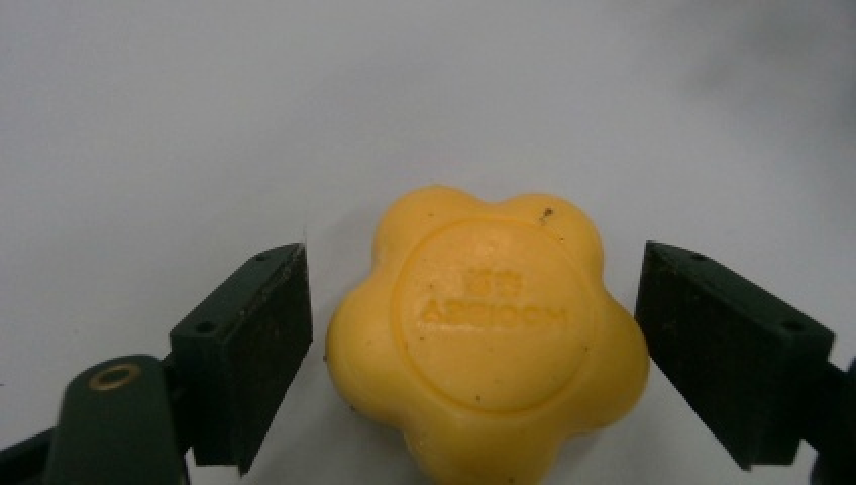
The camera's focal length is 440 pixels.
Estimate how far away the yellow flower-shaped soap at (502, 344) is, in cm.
8.6
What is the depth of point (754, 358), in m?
0.07
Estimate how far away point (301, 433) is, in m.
0.10
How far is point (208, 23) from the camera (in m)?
0.16
